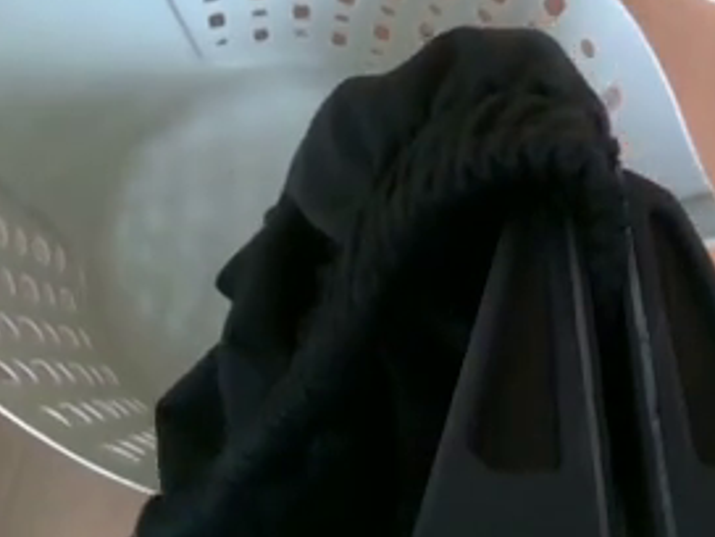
Let me know how far beyond the point at (9, 38) the point at (214, 251) sits along the viewing direction. Give it in cm.

19.8 centimetres more distance.

Let me know how far beyond the point at (43, 77) the point at (230, 122) sits along the viewing direction. Give it in cm.

16.5 centimetres more distance.

Say the depth of the point at (98, 175). Give it in cm.

The point at (98, 175) sits about 67.7 centimetres away.

Tell me the distance between the camera and the point at (132, 227). Give it in cm.

I'd say 70.7 centimetres.

